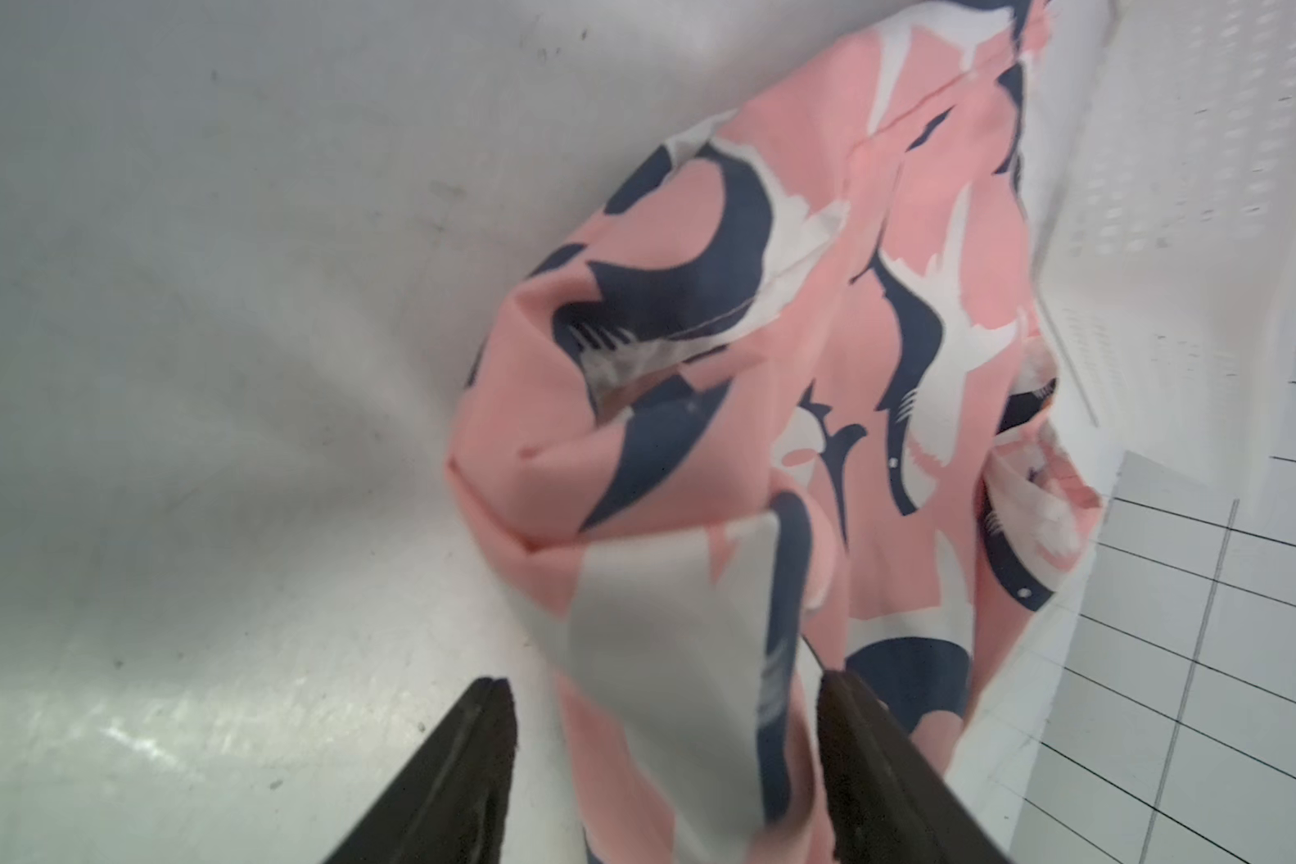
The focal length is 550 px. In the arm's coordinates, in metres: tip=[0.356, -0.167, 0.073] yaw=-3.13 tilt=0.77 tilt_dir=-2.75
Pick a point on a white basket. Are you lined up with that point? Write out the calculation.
White basket: pixel (1183, 250)
Where the gripper would land if lowered straight down: (486, 562)
Gap right in the image ≈ 0.319 m
Gap up in the image ≈ 0.070 m
Image right, in the arm's axes = (cos(yaw), sin(yaw)) = (cos(-3.13), sin(-3.13)) = (-1.000, -0.012)
Image up, in the arm's axes = (-sin(yaw), cos(yaw)) = (0.012, -1.000)
Move = gap right × image right + gap up × image up = 0.319 × (-1.000, -0.012) + 0.070 × (0.012, -1.000) = (-0.318, -0.074) m
Target = tip + move = (0.356, -0.167) + (-0.318, -0.074) = (0.038, -0.241) m
Distance to move = √((-0.318)² + (-0.074)²) = 0.326 m
Lined up (within 0.02 m)? 0.326 ≥ 0.02, so no
